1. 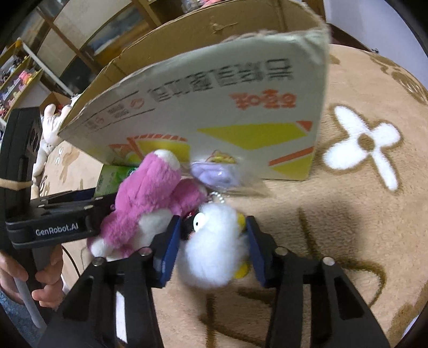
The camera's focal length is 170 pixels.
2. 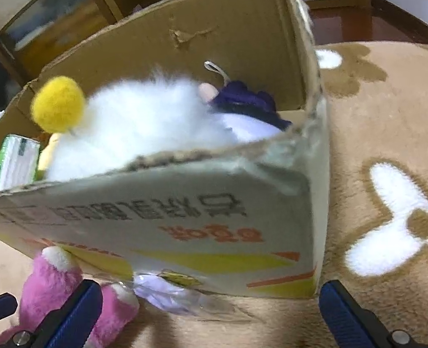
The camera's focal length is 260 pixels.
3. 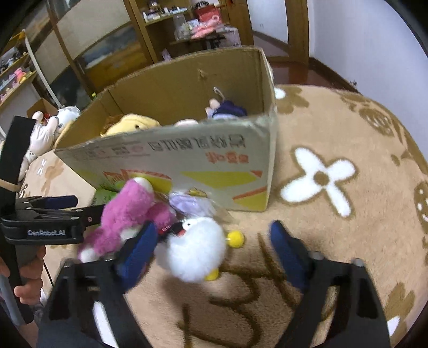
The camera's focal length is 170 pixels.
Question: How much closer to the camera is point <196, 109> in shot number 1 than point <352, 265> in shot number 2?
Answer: 4.7 centimetres.

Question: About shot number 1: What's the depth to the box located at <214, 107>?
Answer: Around 6.4 centimetres.

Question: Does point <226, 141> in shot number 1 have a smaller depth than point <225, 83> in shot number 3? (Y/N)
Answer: Y.

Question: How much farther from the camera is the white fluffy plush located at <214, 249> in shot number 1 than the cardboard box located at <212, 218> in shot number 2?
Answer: 4.0 centimetres.

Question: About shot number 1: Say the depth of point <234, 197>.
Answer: Around 13.4 centimetres.

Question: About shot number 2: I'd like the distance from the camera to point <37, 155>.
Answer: Around 14.0 centimetres.

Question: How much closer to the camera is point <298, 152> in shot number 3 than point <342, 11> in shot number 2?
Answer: 120.4 centimetres.

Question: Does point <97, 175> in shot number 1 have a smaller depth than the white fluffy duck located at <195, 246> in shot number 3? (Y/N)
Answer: N.

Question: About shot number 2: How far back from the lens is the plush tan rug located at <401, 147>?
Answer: Around 14.0 centimetres.

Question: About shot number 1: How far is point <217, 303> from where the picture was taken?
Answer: Around 10.3 centimetres.

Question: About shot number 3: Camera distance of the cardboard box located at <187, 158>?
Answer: Around 9.9 centimetres.

